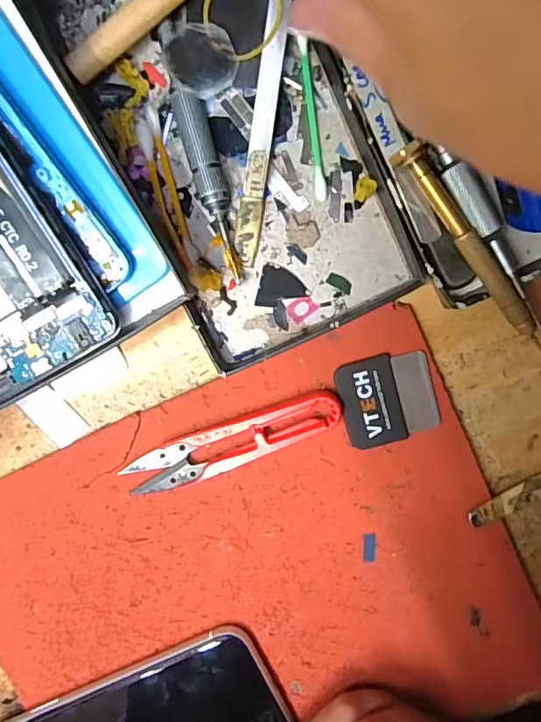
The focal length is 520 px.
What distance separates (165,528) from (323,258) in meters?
0.147

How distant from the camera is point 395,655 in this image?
25.3 cm

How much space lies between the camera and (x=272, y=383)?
237 mm

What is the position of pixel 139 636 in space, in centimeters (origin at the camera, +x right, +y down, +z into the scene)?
(-6.5, 13.6, 25.5)

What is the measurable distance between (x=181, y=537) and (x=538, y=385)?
0.599 ft

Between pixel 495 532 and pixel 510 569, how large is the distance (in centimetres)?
1.9

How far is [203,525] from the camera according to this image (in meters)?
0.247

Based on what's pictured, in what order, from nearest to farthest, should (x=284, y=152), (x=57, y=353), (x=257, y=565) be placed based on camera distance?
(x=57, y=353), (x=284, y=152), (x=257, y=565)

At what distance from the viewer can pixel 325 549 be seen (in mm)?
247

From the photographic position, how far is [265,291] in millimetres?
234

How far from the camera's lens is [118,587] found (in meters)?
0.252

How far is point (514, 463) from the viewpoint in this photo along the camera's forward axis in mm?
244

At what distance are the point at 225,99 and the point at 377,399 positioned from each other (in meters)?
0.145

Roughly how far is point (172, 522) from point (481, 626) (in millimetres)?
157

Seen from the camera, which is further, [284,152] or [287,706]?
[287,706]

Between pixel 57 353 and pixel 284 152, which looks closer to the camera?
pixel 57 353

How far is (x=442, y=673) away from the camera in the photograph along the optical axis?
25.3 centimetres

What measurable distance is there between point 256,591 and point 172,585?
4.1 centimetres

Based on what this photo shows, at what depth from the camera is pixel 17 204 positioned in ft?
0.600

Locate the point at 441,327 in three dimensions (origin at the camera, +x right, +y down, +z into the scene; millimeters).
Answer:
(79, -15, 237)

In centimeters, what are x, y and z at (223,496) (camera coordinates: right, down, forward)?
(-2.2, 6.4, 24.5)

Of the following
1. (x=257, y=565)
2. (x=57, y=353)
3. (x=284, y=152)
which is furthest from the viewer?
(x=257, y=565)

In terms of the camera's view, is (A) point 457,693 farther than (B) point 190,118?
Yes
